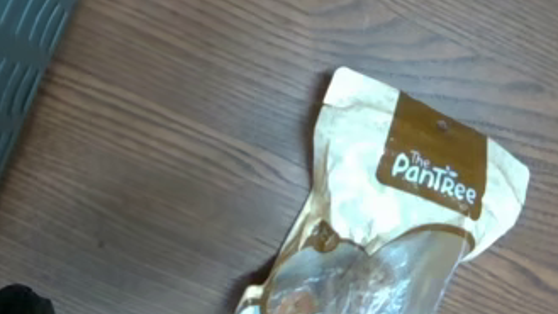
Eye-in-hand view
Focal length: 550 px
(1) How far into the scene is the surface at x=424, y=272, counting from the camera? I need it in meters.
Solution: About 0.332 meters
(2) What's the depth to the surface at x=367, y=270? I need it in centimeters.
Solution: About 33.9 centimeters
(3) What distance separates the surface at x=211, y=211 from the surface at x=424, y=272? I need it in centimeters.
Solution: About 14.2 centimeters
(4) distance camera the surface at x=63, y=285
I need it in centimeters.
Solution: About 36.6 centimeters
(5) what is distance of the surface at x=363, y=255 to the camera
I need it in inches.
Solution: About 13.5 inches
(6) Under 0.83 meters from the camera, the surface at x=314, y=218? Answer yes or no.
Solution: Yes
